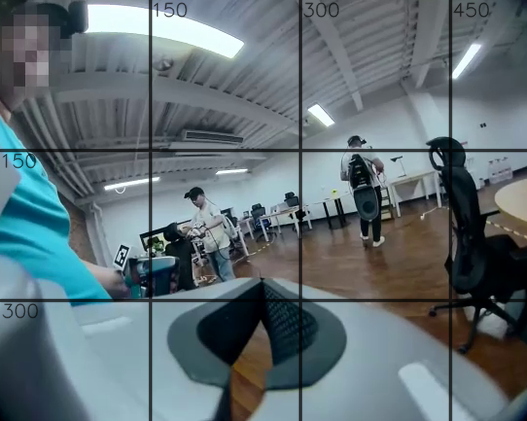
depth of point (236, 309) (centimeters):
7.8
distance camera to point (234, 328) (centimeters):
7.6
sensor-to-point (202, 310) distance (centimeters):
6.3
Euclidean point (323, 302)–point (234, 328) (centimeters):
5.5
